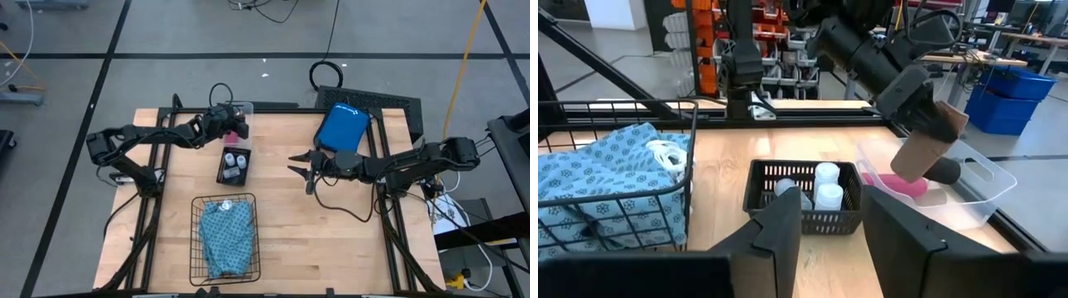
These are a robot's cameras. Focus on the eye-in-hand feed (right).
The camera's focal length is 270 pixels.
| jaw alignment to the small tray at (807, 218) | left by 0.7 centimeters, down by 13.4 centimeters |
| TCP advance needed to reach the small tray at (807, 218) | 17.7 centimeters |
